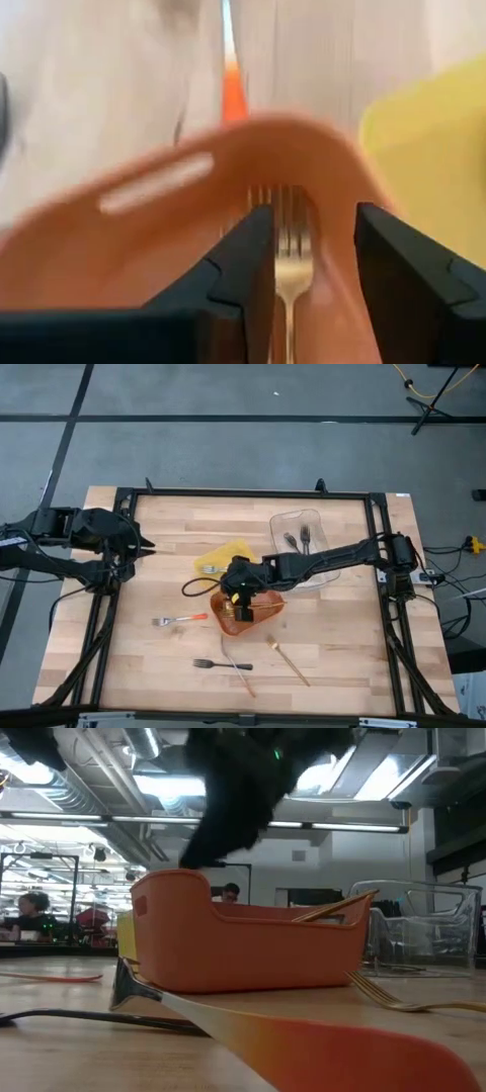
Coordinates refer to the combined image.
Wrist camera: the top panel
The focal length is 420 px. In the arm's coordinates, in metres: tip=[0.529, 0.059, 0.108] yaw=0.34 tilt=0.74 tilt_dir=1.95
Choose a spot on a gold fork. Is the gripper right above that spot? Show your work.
Gold fork: at (293, 252)
Going straight down, the gripper lands at: (299, 277)
Offset right in the image ≈ -0.003 m
Offset up in the image ≈ 0.010 m
Image right, in the arm's axes = (cos(yaw), sin(yaw)) = (cos(0.34), sin(0.34)) = (0.943, 0.333)
Image up, in the arm's axes = (-sin(yaw), cos(yaw)) = (-0.333, 0.943)
Move = offset right × image right + offset up × image up = -0.003 × (0.943, 0.333) + 0.010 × (-0.333, 0.943) = (-0.006, 0.008) m
Target = tip + move = (0.529, 0.059) + (-0.006, 0.008) = (0.523, 0.067) m
Distance to move = √((-0.006)² + 0.008²) = 0.010 m
Lined up (within 0.02 m)? 0.010 < 0.02, so yes
